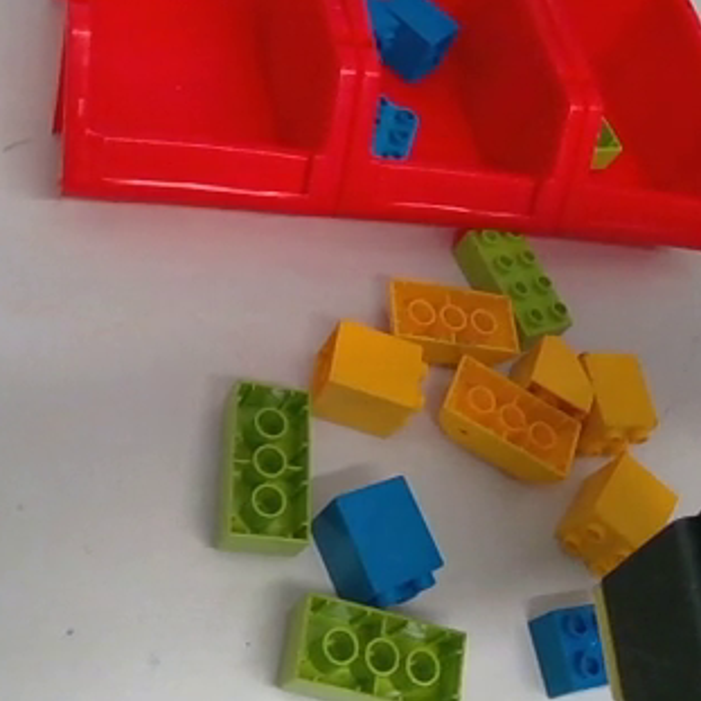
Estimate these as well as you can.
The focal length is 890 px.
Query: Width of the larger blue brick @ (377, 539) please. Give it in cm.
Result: 4.3
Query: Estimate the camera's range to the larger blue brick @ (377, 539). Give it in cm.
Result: 32.7
